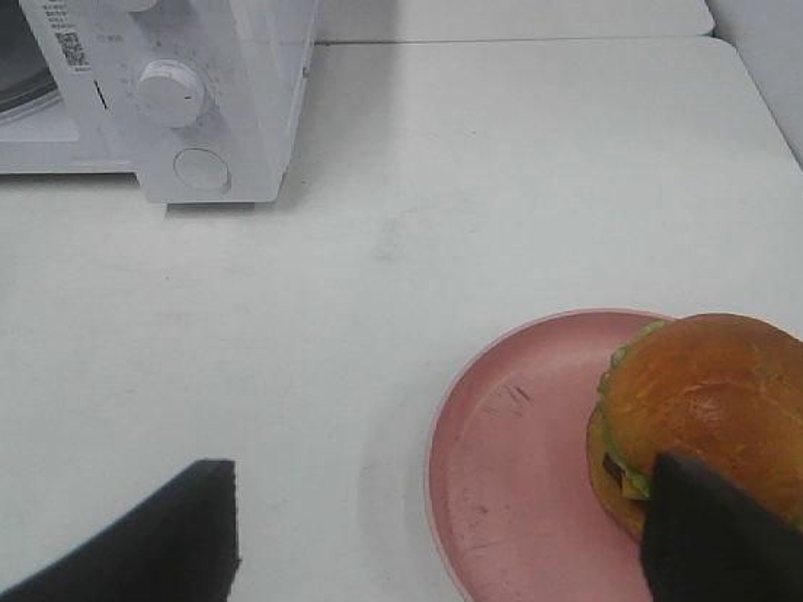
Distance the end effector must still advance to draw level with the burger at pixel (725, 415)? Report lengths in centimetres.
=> The axial distance from the jaws to the burger at pixel (725, 415) is 16.1 cm.
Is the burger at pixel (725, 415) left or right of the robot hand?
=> Relative to my fingers, the burger at pixel (725, 415) is on my right.
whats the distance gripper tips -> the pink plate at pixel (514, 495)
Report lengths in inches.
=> The distance from the fingertips to the pink plate at pixel (514, 495) is 10.5 in.
